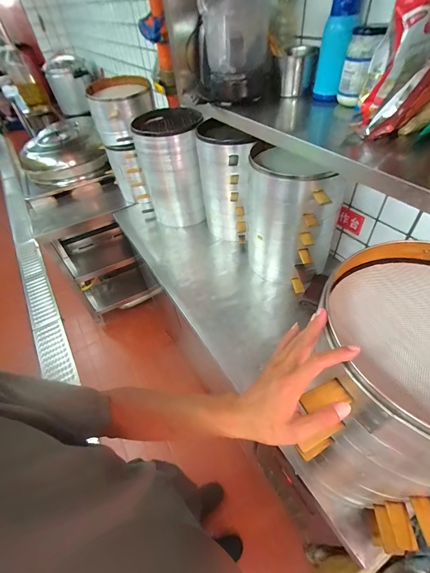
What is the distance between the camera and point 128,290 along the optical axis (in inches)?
74.41

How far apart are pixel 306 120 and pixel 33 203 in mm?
1387

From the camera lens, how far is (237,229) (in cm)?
112.8

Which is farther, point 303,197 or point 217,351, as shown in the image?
point 217,351

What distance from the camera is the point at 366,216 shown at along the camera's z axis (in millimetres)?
878

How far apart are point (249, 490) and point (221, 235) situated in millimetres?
1203

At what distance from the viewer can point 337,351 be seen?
30.0 cm

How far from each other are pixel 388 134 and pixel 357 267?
0.328m

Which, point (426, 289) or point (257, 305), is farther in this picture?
point (257, 305)

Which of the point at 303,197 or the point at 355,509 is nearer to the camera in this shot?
the point at 355,509

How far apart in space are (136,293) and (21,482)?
5.672 ft

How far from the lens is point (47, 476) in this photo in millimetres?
222

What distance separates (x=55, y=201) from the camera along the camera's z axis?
4.907 feet

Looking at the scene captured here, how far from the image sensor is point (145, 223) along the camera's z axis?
1.350 metres

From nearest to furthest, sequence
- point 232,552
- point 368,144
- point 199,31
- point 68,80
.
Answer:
point 368,144
point 199,31
point 232,552
point 68,80

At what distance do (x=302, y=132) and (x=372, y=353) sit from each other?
765 mm

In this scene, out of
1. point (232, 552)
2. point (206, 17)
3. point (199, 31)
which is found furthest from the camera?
point (232, 552)

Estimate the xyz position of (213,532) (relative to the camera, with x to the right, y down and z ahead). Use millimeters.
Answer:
(-5, 1102, 1246)

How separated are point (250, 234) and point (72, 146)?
1.110 meters

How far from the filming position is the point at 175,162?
1.074m

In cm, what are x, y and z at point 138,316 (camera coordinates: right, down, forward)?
(-53.9, 20.9, 195.8)

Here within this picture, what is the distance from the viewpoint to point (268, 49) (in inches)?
29.49

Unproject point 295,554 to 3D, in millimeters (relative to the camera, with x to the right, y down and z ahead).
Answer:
(313, 1046, 1084)
